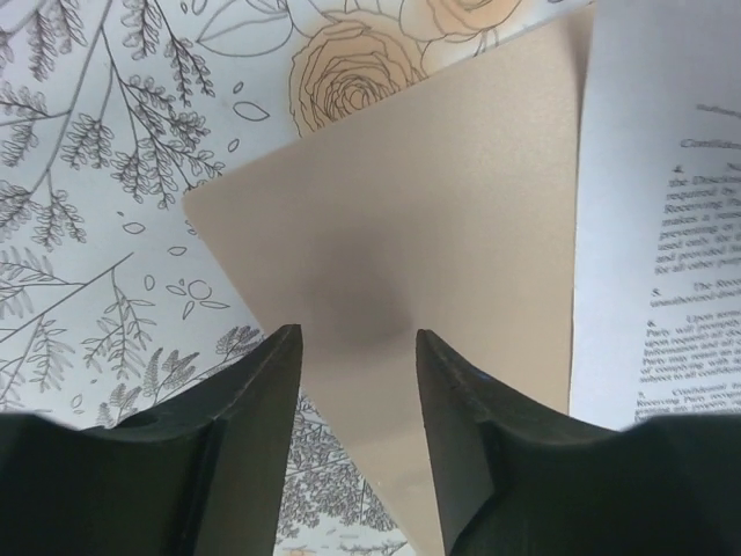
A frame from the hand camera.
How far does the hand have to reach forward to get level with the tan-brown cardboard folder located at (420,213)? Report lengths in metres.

0.024 m

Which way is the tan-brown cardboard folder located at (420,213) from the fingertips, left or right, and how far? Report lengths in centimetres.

Right 2.0 cm

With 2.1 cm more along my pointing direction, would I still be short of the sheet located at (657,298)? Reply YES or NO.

NO

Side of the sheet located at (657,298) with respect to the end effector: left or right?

Right

